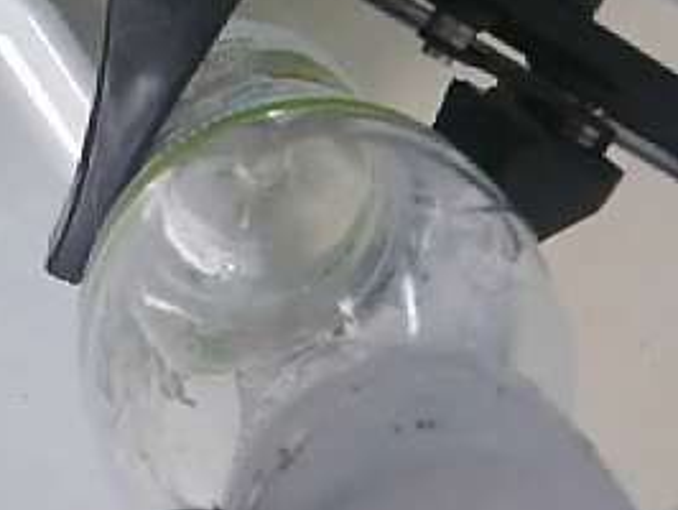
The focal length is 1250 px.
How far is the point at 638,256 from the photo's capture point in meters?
0.442

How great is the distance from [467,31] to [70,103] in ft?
0.445

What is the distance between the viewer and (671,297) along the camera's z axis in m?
0.453

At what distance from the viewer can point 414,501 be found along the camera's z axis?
10.2 centimetres

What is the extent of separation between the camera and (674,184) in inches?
17.59

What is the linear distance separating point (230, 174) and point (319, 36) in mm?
187

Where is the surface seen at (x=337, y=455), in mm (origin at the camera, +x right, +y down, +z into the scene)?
(0, 17, 109)

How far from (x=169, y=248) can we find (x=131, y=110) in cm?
3.9

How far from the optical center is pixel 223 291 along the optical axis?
0.181 metres

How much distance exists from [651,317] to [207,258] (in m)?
0.297

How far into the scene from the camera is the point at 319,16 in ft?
1.187

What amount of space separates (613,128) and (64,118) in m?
0.144

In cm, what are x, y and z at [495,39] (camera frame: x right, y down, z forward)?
(2.9, -4.0, 23.3)

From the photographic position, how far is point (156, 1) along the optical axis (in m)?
0.208

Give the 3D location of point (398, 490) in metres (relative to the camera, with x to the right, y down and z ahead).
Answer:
(0.005, 0.019, 0.103)

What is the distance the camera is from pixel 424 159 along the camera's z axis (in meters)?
0.180

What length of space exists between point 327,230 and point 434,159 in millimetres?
19

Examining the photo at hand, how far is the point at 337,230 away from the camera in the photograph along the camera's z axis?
0.581 ft
